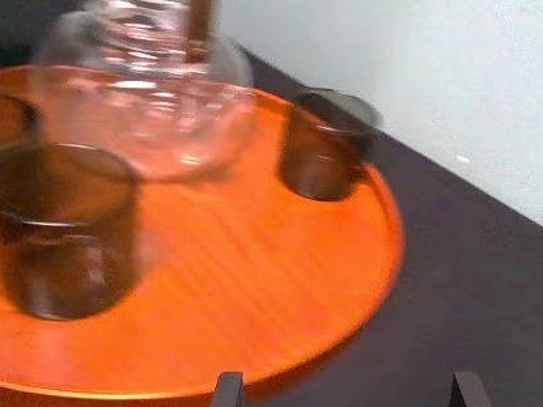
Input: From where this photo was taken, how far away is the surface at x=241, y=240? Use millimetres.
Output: Maybe 330mm.
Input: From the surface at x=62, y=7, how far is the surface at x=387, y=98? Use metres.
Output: It's about 0.378m.
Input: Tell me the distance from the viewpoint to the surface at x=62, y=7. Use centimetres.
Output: The depth is 61.1cm.
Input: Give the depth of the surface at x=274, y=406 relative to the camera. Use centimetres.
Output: Somewhere near 23.9cm.
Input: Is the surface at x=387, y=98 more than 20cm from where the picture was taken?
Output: Yep
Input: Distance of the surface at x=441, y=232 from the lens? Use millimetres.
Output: Approximately 386mm.
